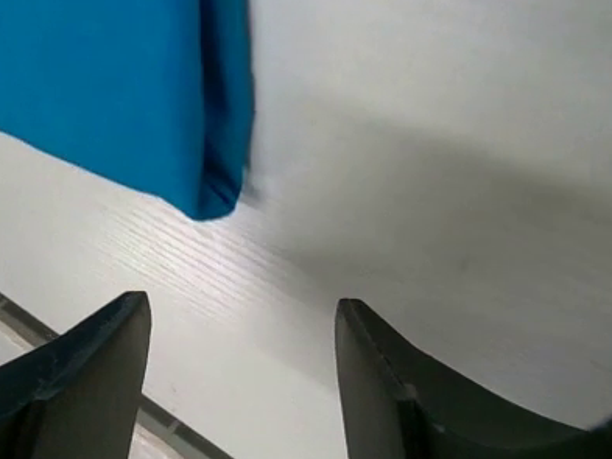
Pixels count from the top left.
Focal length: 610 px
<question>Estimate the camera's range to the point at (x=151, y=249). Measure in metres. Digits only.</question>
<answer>0.218</answer>
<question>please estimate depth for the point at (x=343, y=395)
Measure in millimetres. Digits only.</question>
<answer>148</answer>
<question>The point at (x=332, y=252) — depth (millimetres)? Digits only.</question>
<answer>164</answer>
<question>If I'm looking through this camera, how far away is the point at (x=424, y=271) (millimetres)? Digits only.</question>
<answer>150</answer>
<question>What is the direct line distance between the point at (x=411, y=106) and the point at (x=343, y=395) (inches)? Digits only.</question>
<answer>2.8</answer>
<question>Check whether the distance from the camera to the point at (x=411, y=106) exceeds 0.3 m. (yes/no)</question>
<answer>no</answer>
